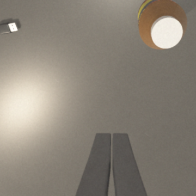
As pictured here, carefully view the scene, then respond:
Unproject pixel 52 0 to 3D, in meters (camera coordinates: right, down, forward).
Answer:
(-0.069, -0.148, 0.323)

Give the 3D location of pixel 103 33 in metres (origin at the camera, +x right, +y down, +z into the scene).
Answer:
(0.009, -0.103, 0.335)

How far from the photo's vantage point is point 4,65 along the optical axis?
0.391m

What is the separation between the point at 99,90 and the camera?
0.386 m

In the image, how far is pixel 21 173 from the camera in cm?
53.7

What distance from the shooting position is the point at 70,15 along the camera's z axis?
329mm

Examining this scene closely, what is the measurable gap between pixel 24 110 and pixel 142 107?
23.8 centimetres

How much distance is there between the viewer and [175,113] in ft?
1.267

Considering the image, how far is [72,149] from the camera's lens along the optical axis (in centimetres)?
47.1

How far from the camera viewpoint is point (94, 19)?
32.6 cm

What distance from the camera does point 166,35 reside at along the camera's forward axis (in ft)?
0.674

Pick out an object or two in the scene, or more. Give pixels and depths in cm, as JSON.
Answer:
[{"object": "plug", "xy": [6, 28], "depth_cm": 34.6}, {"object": "bottle", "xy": [162, 23], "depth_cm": 20.1}]

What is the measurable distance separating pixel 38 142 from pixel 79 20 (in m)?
0.285

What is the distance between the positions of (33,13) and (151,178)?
0.416 metres

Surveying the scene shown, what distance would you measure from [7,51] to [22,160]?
27.0 cm
